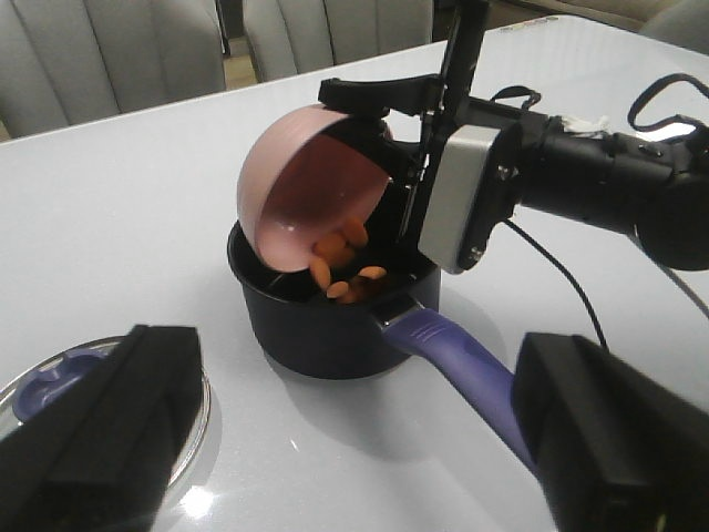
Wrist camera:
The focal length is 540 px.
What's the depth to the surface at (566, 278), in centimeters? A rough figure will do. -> ~48 cm.
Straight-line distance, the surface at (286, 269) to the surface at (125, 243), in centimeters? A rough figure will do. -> ~26 cm.
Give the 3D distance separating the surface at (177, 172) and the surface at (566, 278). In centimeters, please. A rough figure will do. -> ~47 cm.
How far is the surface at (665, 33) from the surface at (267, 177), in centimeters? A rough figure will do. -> ~93 cm.
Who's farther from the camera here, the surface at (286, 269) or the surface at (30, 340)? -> The surface at (30, 340).
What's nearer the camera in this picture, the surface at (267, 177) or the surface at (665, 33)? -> The surface at (267, 177).
